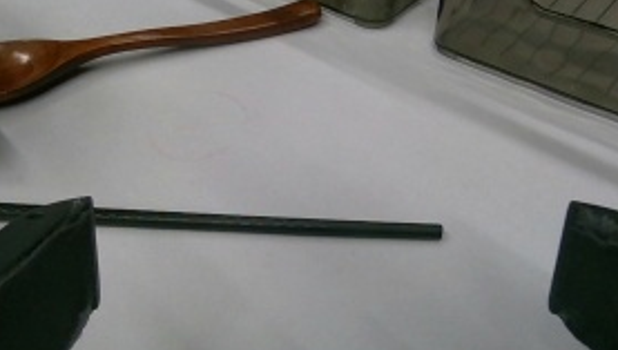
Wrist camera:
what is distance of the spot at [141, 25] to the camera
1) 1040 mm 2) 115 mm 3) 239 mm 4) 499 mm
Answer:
3)
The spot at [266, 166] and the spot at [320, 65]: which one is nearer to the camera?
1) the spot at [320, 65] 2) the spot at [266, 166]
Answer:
2)
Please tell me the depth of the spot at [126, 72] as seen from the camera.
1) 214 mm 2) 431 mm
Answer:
1)
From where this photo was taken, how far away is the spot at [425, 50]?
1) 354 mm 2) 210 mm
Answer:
2)
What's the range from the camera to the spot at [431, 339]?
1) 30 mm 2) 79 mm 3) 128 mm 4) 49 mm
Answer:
3)
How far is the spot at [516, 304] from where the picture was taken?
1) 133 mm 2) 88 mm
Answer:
1)
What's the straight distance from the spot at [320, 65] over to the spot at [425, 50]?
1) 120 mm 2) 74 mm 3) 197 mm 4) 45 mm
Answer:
4)
